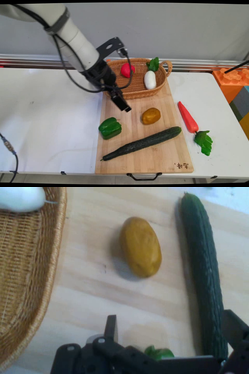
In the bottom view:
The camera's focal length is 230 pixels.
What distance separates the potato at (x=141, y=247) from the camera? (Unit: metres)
0.322 metres

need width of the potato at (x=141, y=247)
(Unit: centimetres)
5.2 centimetres

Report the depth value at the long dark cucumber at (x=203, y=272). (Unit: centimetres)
34.9 centimetres

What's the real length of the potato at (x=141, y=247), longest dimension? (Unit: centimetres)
9.0 centimetres

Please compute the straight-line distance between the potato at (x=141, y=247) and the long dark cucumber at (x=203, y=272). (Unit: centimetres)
10.3 centimetres

